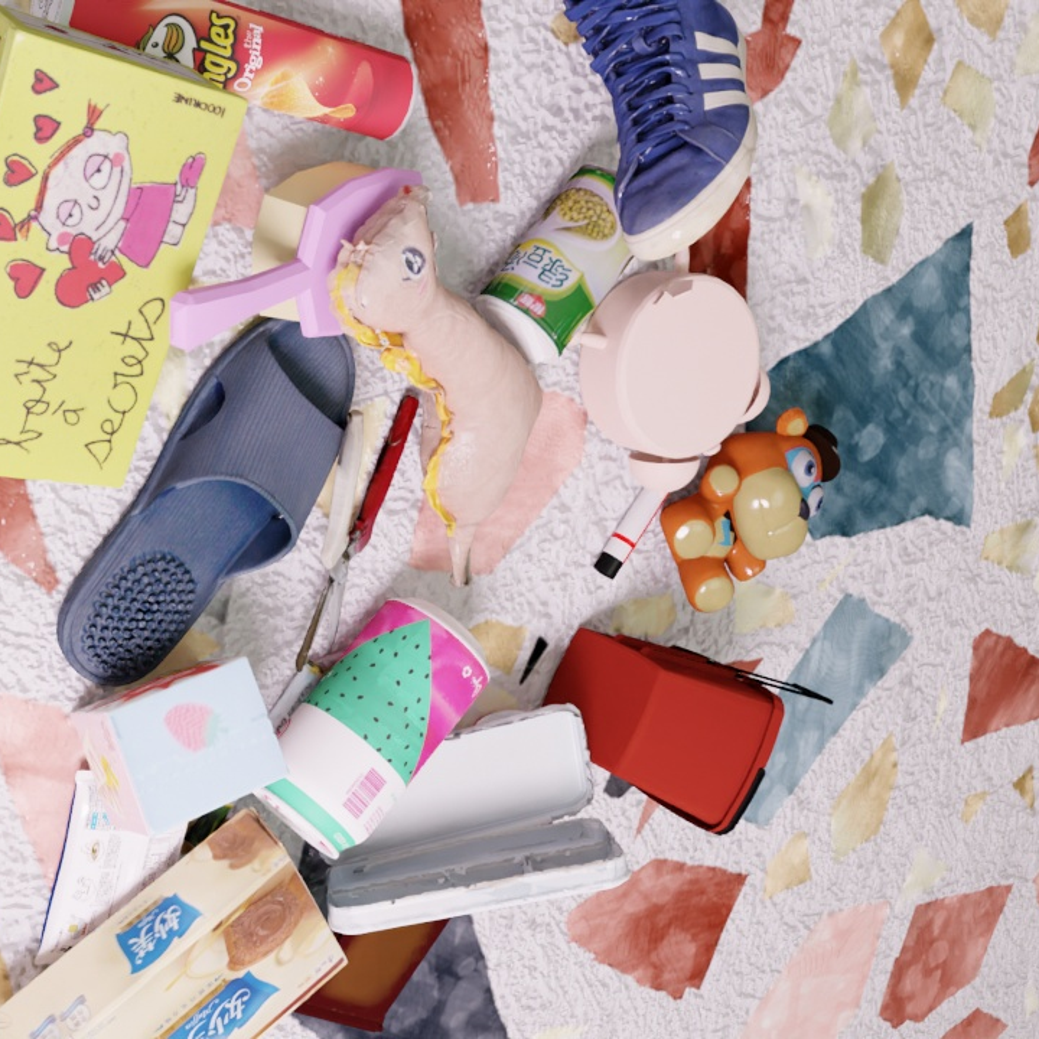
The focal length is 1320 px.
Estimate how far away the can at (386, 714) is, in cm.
87.7
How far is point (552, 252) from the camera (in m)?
0.844
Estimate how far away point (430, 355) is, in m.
0.780
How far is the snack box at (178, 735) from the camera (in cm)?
79.7
